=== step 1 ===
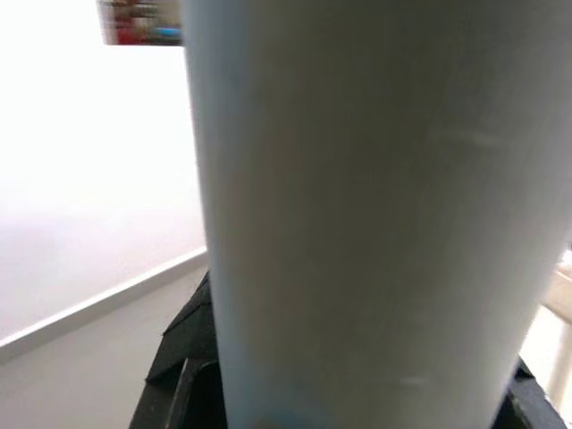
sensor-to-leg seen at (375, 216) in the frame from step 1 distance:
5.8 cm.
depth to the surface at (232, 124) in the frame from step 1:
6.1 cm.
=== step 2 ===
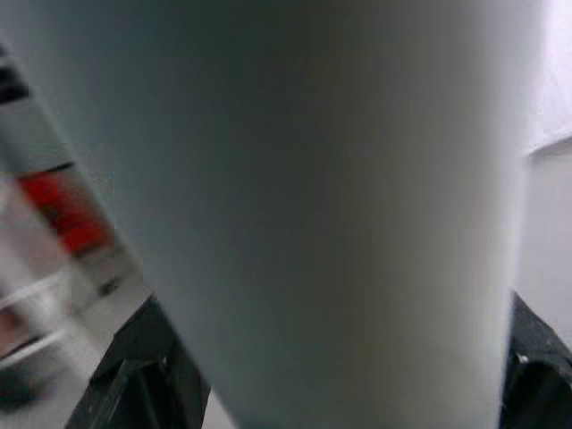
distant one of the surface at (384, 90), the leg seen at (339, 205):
The surface at (384, 90).
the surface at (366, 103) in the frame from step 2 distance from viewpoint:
6.9 cm.
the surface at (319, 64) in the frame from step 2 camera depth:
6.6 cm.
